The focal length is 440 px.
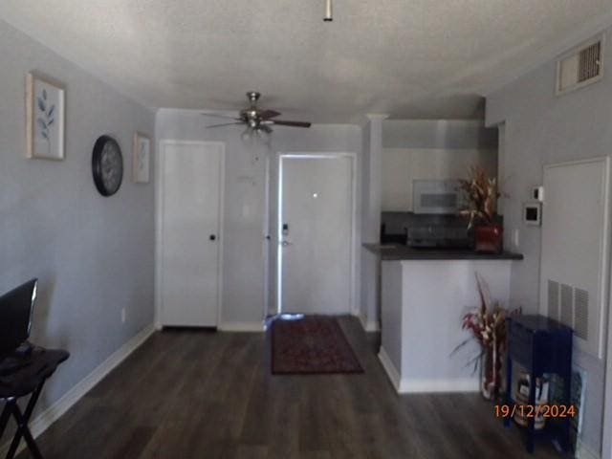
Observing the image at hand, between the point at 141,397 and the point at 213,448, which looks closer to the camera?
the point at 213,448

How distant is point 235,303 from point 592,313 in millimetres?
3373

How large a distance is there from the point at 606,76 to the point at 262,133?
3.22 meters

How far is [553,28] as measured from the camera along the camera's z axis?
91.7 inches

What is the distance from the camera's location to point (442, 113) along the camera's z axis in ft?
14.4

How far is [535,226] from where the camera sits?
2.91m

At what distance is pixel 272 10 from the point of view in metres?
2.13

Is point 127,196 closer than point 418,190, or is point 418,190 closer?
point 127,196

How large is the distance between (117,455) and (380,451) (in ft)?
4.74

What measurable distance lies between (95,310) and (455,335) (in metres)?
2.67

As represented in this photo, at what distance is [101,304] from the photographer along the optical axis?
3381 millimetres

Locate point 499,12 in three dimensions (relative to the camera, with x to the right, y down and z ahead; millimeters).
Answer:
(946, -1058, 2145)

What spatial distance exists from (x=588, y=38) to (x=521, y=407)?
213 cm

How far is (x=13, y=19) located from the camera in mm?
2240

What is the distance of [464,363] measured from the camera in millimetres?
3238

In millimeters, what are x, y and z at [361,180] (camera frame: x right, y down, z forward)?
(646, -569, 5070)

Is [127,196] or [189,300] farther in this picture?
[189,300]

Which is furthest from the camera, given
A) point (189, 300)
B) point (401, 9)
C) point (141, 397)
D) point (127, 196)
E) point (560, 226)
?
point (189, 300)

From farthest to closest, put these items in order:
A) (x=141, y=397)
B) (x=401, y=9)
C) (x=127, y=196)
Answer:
1. (x=127, y=196)
2. (x=141, y=397)
3. (x=401, y=9)

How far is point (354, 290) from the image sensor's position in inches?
208

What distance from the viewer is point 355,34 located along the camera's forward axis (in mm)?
2412

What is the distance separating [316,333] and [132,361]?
1.80 m

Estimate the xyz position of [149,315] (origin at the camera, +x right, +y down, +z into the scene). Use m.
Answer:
(-1.61, 0.88, 4.53)
